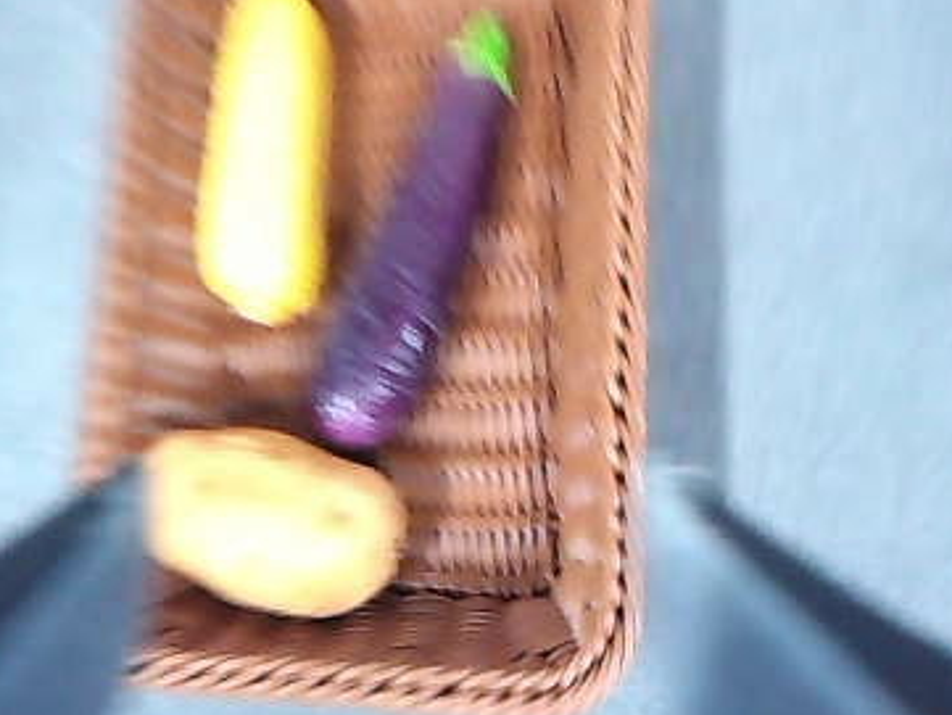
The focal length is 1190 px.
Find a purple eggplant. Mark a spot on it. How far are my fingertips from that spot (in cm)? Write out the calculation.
Where the fingertips would meet: pixel (415, 489), depth: about 13.4 cm
Purple eggplant: pixel (391, 315), depth: about 40.8 cm
Ahead = object depth - fingertip depth = 40.8 - 13.4 = 27.4 cm
Right of the fingertips: about -0.8 cm
Down from the fingertips: about -0.7 cm
Straight-line distance = sqrt(ahead^2 + right^2 + down^2) = sqrt(27.4^2 + (-0.8)^2 + (-0.7)^2) = 27.4 cm
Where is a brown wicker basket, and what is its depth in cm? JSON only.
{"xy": [510, 618], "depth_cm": 9.3}
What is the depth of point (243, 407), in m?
0.452
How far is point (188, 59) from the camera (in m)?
0.451
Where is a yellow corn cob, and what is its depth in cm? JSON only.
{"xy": [270, 117], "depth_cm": 43.5}
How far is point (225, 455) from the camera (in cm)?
39.3
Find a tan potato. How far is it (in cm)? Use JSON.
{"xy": [233, 494], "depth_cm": 38.6}
